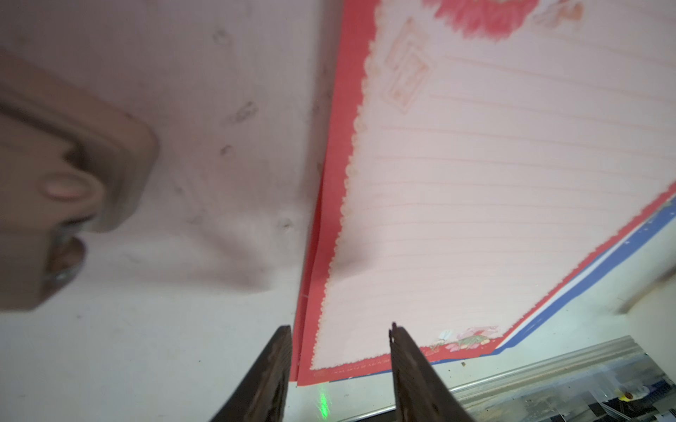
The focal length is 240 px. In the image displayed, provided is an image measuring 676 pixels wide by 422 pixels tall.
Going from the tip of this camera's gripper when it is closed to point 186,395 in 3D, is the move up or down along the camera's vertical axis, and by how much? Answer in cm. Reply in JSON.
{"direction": "down", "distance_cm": 6.0}

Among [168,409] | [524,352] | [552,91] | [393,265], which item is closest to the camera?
[552,91]

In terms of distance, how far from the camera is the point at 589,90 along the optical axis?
7.5cm

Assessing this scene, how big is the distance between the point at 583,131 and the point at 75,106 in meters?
0.149

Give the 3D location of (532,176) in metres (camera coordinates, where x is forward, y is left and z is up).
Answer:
(0.092, -0.076, 0.011)

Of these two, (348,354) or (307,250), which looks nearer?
(307,250)

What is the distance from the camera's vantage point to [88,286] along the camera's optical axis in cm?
8.4

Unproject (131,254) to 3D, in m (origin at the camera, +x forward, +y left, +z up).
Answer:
(0.080, 0.070, -0.015)

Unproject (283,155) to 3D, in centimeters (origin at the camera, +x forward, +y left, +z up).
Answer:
(7.0, 1.6, 1.4)

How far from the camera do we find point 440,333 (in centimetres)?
16.7

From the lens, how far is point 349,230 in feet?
0.299

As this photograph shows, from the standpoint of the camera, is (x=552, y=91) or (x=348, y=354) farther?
(x=348, y=354)

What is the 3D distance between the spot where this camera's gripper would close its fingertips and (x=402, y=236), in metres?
0.047

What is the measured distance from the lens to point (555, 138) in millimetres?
84

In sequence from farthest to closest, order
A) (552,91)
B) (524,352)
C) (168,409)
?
(524,352) → (168,409) → (552,91)

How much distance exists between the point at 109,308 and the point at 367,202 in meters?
0.107

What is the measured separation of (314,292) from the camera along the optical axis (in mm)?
110

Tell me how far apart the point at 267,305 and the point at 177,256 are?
0.045 m

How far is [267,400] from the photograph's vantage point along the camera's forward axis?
0.218ft

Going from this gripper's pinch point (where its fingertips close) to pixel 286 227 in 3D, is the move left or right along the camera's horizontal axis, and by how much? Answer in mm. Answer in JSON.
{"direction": "left", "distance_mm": 19}

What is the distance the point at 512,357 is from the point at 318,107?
313mm

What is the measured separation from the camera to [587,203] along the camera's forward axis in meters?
0.110

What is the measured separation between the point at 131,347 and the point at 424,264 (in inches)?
5.57

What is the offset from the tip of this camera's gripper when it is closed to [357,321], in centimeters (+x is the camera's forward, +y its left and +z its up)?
(3.8, -1.0, -1.0)

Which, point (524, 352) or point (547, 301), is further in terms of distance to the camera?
point (524, 352)

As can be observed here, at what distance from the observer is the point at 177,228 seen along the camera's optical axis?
0.254 feet

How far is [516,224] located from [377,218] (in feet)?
0.227
